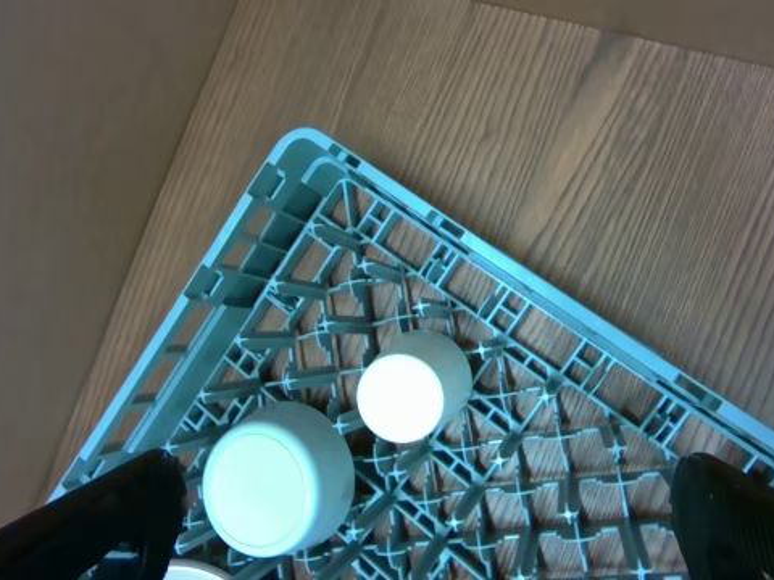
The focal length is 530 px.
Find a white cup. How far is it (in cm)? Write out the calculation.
Pixel: (418, 379)
Endpoints: (381, 354), (447, 420)
Apparent size = sqrt((447 - 381)**2 + (420 - 354)**2) = 93 px
Physical size ~ 5.9 cm
Depth = focal length * physical size / apparent size = 530 * 5.9 / 93 = 33.6 cm
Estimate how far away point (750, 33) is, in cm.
38.4
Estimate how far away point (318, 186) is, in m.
0.460
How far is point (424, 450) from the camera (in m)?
0.436
